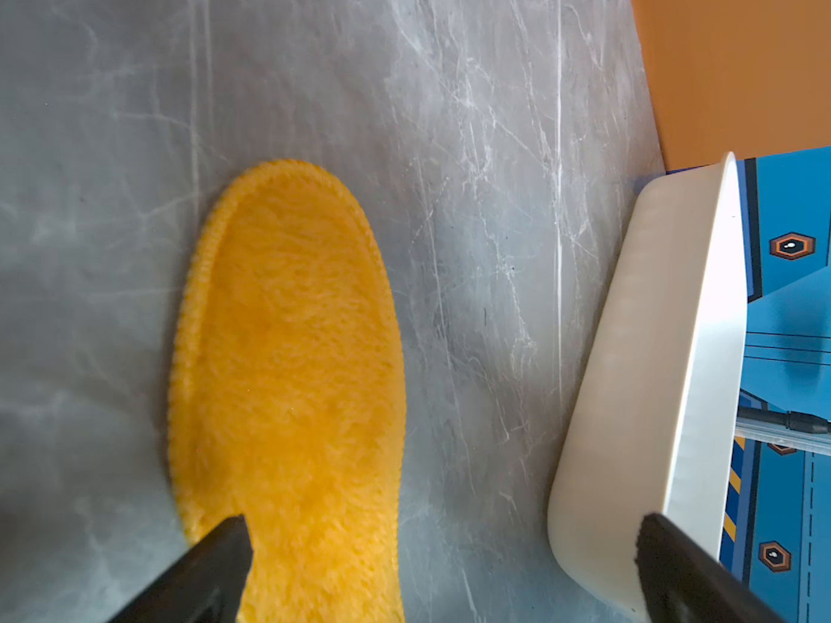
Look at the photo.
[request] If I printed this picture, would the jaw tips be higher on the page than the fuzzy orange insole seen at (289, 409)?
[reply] no
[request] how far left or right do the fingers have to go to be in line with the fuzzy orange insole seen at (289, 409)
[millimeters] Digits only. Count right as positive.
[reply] -49
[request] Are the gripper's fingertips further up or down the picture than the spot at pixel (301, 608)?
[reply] up
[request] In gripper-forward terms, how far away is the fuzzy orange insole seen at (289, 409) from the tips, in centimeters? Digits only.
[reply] 3.6
